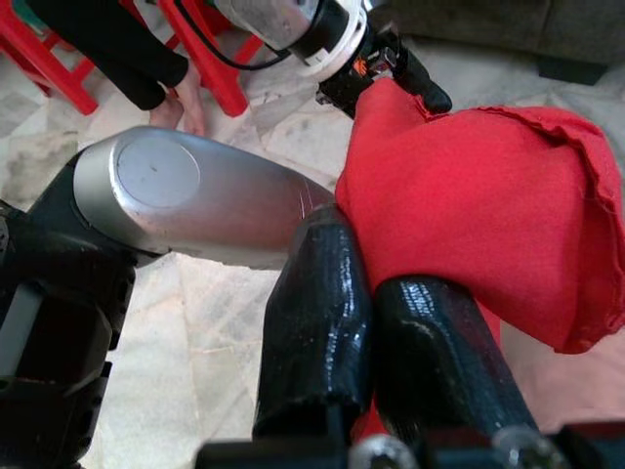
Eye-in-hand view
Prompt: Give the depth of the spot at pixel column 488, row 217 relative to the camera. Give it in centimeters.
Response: Its depth is about 6.3 cm.

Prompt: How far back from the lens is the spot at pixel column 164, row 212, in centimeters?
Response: 24.3 cm, roughly.

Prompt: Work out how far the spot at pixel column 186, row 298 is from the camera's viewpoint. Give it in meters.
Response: Close to 1.048 m.

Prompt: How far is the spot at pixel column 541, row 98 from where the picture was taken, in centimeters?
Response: Somewhere near 90.4 cm.

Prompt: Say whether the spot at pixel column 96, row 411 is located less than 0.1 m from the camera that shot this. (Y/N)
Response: N

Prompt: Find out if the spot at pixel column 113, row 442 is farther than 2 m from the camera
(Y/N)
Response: N

